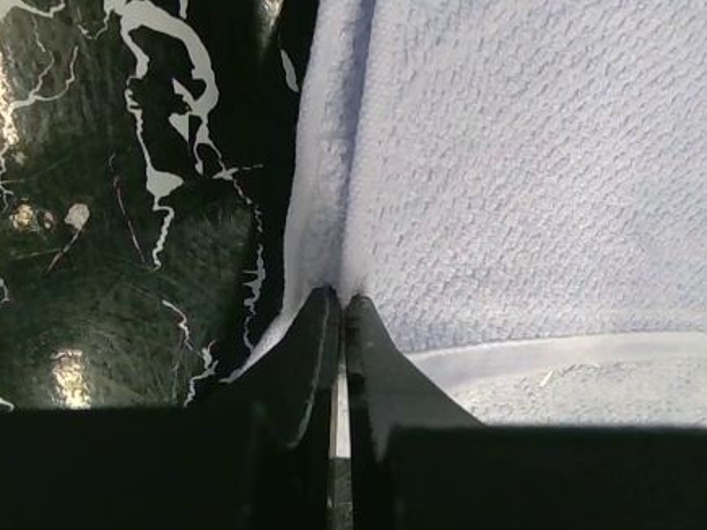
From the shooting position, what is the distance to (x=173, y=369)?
0.597 feet

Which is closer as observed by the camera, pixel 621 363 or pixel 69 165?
pixel 69 165

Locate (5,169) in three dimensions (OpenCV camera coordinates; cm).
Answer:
(-7.5, -2.1, 13.5)

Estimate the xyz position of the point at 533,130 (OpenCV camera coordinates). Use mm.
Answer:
(45, -33, 155)

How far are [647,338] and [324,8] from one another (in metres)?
0.161

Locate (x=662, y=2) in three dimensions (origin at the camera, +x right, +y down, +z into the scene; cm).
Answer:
(7.3, -6.2, 14.4)

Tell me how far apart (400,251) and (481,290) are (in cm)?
3.1

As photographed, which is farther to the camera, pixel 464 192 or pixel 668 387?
pixel 668 387

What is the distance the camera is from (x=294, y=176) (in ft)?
0.491

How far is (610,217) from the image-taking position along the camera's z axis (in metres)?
0.179

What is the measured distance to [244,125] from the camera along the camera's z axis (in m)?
0.144

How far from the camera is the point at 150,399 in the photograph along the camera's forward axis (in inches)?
7.32

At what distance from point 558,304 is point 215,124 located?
0.379 ft

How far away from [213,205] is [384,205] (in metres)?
0.042

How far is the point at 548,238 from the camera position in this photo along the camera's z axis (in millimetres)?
176

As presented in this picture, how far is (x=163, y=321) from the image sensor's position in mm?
171

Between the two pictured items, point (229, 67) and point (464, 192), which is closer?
point (229, 67)

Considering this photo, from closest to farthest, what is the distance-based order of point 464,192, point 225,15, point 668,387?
1. point 225,15
2. point 464,192
3. point 668,387

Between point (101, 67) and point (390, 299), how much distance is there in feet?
0.299

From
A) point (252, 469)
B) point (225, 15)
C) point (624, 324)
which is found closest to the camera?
point (252, 469)

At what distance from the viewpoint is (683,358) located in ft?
0.768

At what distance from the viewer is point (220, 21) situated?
5.08 inches

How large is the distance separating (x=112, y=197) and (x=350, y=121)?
0.190ft
